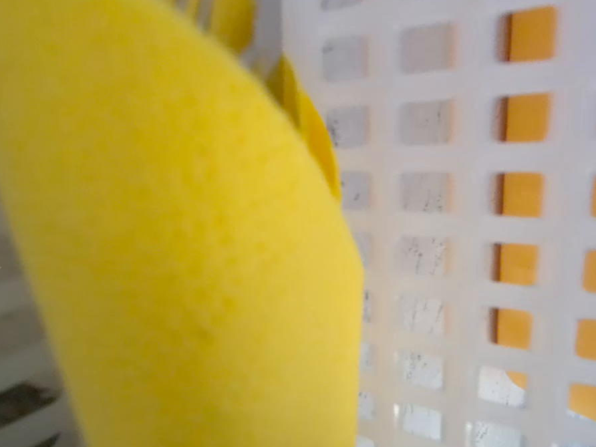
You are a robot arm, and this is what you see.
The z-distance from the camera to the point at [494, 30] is 70 mm.
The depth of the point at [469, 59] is 72 mm.
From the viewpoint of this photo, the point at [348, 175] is 86 mm away.
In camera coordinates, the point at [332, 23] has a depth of 81 mm.
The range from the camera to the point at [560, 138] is 68 mm.
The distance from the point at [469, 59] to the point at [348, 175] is 27 mm.
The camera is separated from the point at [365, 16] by 78 mm.
